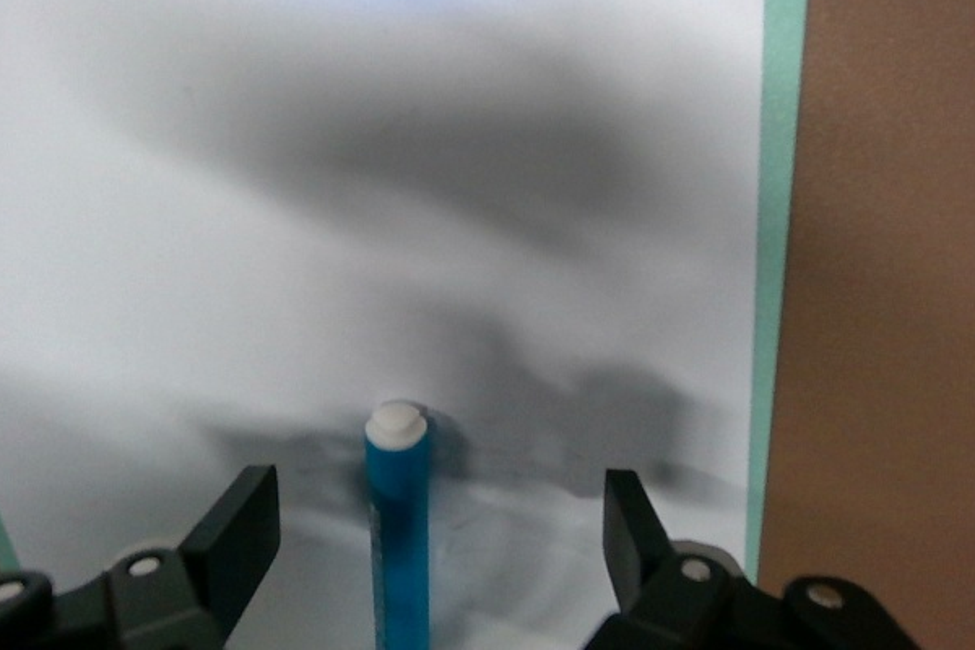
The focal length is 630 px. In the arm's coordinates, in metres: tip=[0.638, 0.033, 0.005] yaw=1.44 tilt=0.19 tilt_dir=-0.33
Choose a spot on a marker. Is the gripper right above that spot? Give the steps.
Marker: pixel (398, 553)
Going straight down, the gripper lands at: (449, 475)
Error right in the image ~ -0.012 m
Error up in the image ~ -0.015 m
Image right, in the arm's axes = (cos(yaw), sin(yaw)) = (cos(1.44), sin(1.44)) = (0.130, 0.991)
Image up, in the arm's axes = (-sin(yaw), cos(yaw)) = (-0.991, 0.130)
Move = error right * image right + error up * image up = -0.012 * (0.130, 0.991) + (-0.015) * (-0.991, 0.130) = (0.013, -0.014) m
Target = tip + move = (0.638, 0.033) + (0.013, -0.014) = (0.651, 0.019) m
Distance to move = sqrt(0.013**2 + (-0.014)**2) = 0.019 m
Lined up (within 0.02 m)? 0.019 < 0.02, so yes
